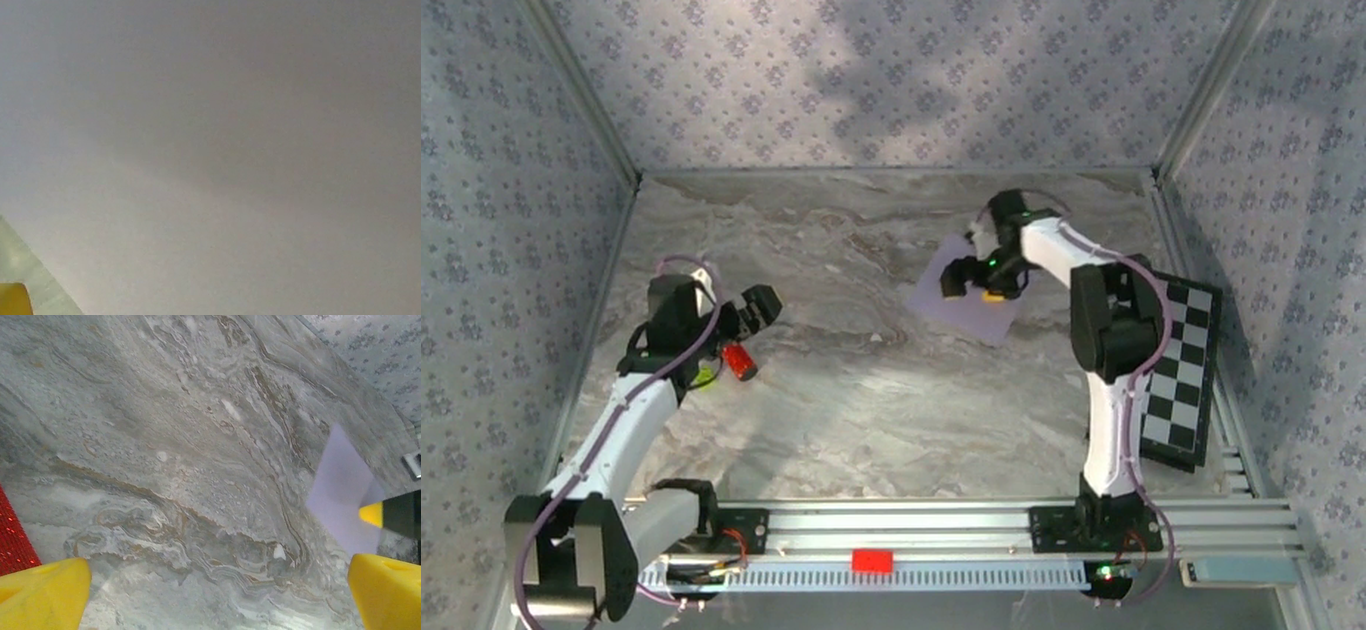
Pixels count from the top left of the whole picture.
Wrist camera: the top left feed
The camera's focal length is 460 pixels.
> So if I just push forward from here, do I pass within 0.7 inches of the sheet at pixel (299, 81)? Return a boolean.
false
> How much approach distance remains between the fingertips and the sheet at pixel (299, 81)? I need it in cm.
Looks like 2.0 centimeters.
